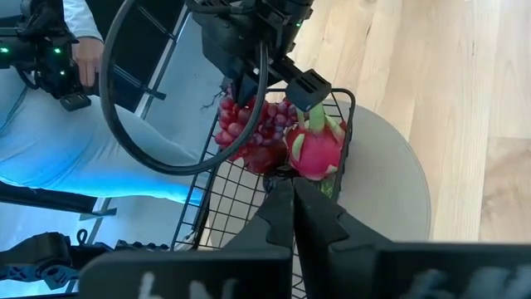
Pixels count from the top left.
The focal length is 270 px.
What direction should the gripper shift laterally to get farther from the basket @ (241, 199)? right
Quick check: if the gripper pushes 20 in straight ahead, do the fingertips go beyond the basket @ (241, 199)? yes
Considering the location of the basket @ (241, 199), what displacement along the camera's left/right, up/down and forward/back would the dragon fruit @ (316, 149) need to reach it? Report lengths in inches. 4.5 left, 3.7 down, 5.7 forward
